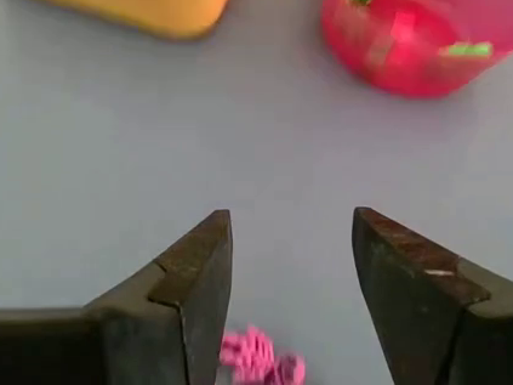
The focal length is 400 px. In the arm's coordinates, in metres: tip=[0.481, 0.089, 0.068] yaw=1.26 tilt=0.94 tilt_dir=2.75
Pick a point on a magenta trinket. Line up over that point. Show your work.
Magenta trinket: at (257, 355)
Going straight down, the gripper lands at: (258, 297)
Gap right in the picture ≈ -0.002 m
Gap up in the picture ≈ -0.023 m
Picture right, in the arm's axes = (cos(yaw), sin(yaw)) = (cos(1.26), sin(1.26)) = (0.306, 0.952)
Picture up, in the arm's axes = (-sin(yaw), cos(yaw)) = (-0.952, 0.306)
Move = gap right × picture right + gap up × picture up = -0.002 × (0.306, 0.952) + (-0.023) × (-0.952, 0.306) = (0.021, -0.009) m
New position = tip + move = (0.481, 0.089) + (0.021, -0.009) = (0.502, 0.080) m
Distance to move = √(0.021² + (-0.009)²) = 0.023 m
Lined up to begin with (within 0.02 m)? 0.023 ≥ 0.02, so no
